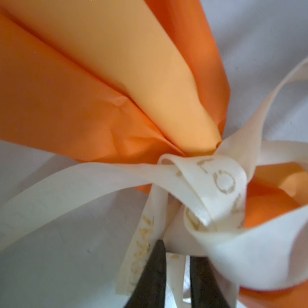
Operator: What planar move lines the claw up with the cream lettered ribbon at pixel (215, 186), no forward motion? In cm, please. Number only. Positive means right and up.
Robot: 1.7, 4.2
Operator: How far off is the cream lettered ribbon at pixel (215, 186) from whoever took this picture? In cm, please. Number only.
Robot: 7.5
